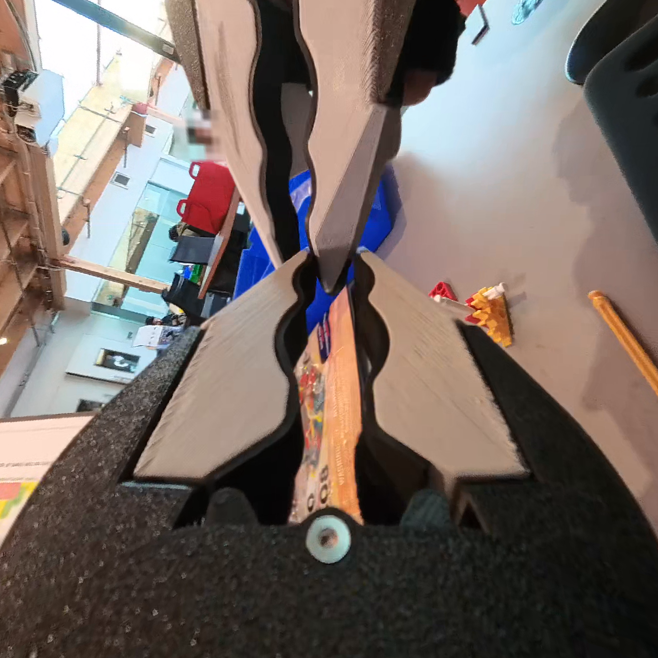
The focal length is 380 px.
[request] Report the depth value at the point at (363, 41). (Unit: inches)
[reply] Roughly 3.7 in.
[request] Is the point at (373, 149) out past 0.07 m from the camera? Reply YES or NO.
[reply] YES.
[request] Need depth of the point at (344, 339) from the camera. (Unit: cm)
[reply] Roughly 39.7 cm.
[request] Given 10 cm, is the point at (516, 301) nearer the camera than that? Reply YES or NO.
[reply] NO.
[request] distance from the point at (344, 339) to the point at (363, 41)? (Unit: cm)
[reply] Roughly 31.4 cm.
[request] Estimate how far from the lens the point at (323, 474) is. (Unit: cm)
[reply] Roughly 37.7 cm.
